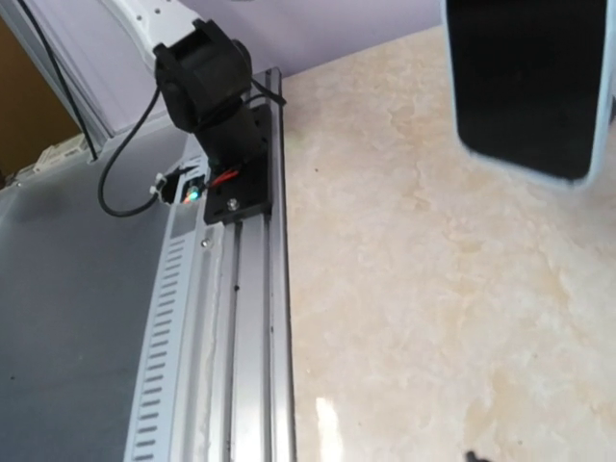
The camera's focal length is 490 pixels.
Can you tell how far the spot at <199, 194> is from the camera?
526mm
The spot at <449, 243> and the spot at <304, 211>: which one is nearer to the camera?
the spot at <449, 243>
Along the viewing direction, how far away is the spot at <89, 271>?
501mm
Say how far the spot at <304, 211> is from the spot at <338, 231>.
49mm
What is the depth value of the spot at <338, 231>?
410mm
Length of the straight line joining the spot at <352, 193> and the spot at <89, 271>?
292mm
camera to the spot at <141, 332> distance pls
408mm
